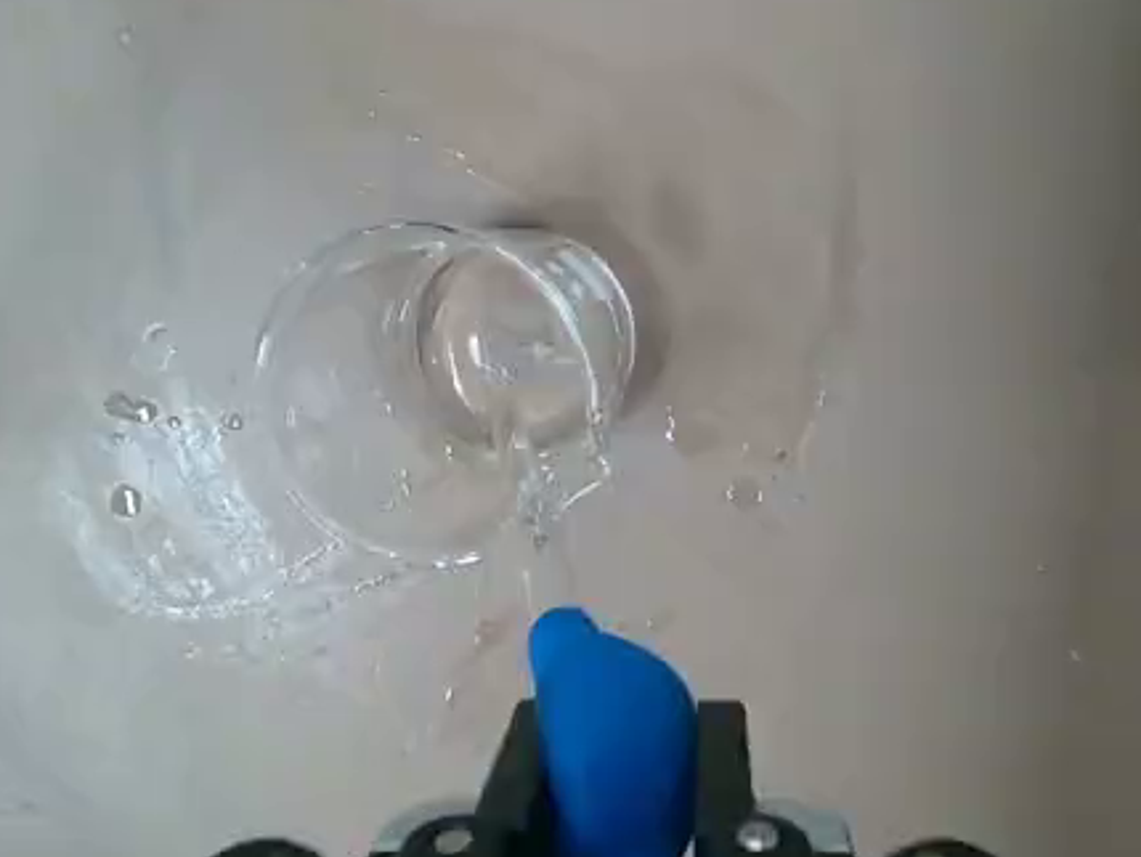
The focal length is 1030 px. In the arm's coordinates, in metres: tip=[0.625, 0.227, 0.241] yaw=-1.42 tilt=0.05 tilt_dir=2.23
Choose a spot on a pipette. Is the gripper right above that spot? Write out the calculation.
Pipette: at (611, 757)
Where the gripper would land: (634, 749)
Error right in the image ≈ 0.000 m
Error up in the image ≈ 0.011 m
Image right, in the arm's axes = (cos(yaw), sin(yaw)) = (cos(-1.42), sin(-1.42)) = (0.150, -0.989)
Image up, in the arm's axes = (-sin(yaw), cos(yaw)) = (0.989, 0.150)
Move = error right * image right + error up * image up = 0.000 * (0.150, -0.989) + 0.011 * (0.989, 0.150) = (0.011, 0.002) m
Goal = tip + move = (0.625, 0.227) + (0.011, 0.002) = (0.636, 0.229) m
Distance to move = sqrt(0.011^2 + 0.002^2) = 0.011 m
Lined up (within 0.02 m)? 0.011 < 0.02, so yes
